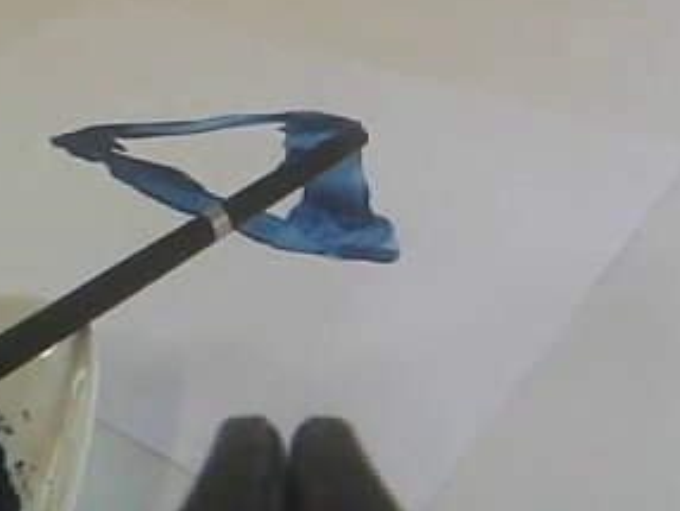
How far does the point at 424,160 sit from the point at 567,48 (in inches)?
4.03

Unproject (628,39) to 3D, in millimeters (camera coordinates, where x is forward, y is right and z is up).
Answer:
(509, 123, 93)

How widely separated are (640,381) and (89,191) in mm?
215

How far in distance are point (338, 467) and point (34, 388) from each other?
0.822ft

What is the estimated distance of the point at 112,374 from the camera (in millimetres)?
367

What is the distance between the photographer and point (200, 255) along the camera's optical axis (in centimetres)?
41.0

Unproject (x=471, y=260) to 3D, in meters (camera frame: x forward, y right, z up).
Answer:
(0.400, 0.044, -0.001)

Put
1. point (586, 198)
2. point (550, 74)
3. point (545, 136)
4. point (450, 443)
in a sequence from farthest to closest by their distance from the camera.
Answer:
point (550, 74)
point (545, 136)
point (586, 198)
point (450, 443)

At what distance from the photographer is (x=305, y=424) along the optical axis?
346 mm

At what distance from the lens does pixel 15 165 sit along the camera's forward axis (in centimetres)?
46.4

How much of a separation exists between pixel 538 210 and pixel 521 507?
0.432 ft

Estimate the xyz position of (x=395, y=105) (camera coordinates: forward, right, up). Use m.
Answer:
(0.480, 0.023, 0.062)

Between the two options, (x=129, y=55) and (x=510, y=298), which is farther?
(x=129, y=55)

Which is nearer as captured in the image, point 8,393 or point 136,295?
point 8,393

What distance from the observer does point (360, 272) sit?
39.9 cm

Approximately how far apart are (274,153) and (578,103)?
0.405ft

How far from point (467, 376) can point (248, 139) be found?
0.155m

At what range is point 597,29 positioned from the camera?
20.38 inches

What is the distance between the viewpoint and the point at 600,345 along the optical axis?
0.366 meters

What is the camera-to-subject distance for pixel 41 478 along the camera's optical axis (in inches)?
12.67

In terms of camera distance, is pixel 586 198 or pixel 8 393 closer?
pixel 8 393

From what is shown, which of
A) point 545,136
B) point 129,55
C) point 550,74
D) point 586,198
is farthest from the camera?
point 129,55

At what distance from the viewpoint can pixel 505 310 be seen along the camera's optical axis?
381mm
